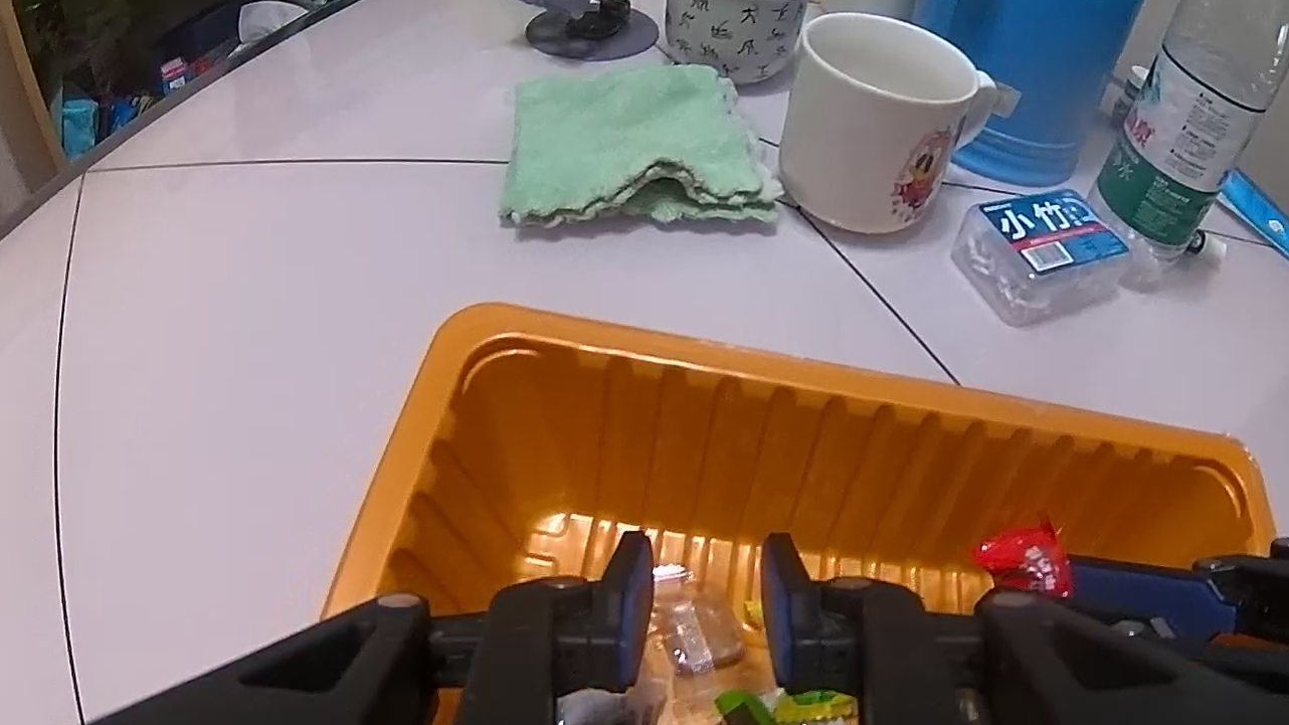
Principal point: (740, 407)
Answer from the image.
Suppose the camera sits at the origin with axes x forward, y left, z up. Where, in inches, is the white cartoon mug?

(11.7, -2.8, 4.0)

